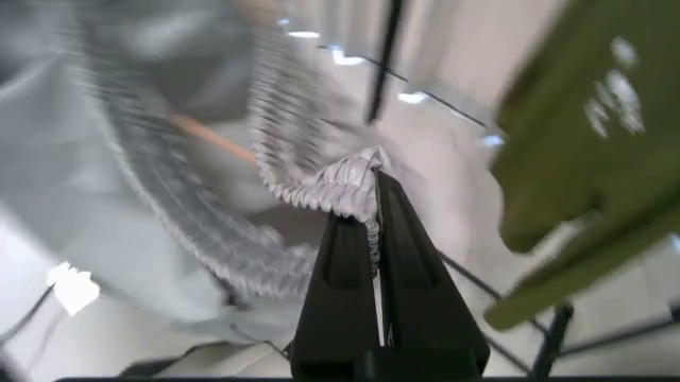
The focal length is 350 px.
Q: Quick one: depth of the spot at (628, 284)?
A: 1158 millimetres
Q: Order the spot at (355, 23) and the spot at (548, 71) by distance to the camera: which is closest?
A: The spot at (548, 71)
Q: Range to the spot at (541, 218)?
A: 605 millimetres
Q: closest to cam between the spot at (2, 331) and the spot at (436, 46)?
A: The spot at (2, 331)
